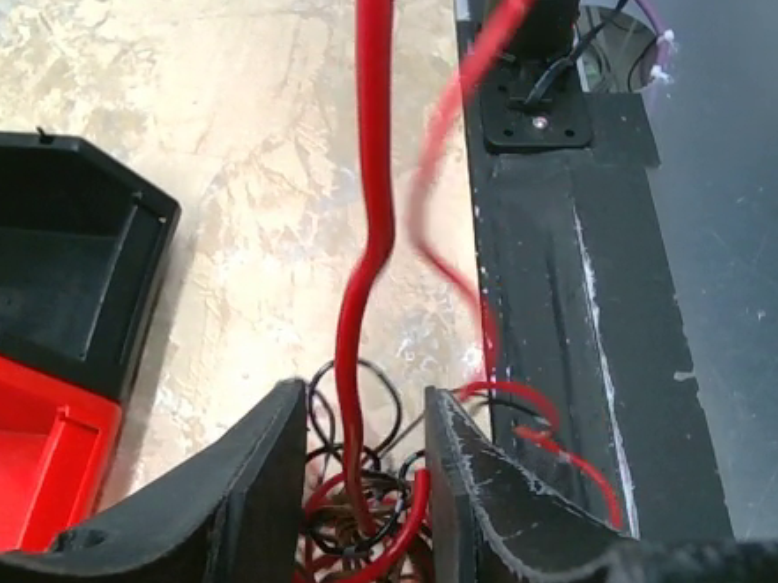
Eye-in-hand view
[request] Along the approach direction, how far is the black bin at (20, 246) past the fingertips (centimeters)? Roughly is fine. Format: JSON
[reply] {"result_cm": 21}
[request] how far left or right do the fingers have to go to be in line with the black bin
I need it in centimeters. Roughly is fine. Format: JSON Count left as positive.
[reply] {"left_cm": 22}
